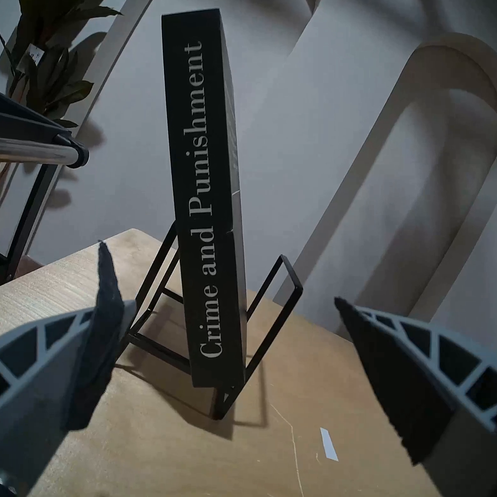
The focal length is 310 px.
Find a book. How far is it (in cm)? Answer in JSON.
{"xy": [195, 54], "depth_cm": 19.1}
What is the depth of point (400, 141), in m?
1.584
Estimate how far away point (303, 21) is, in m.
1.504
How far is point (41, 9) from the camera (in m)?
1.113
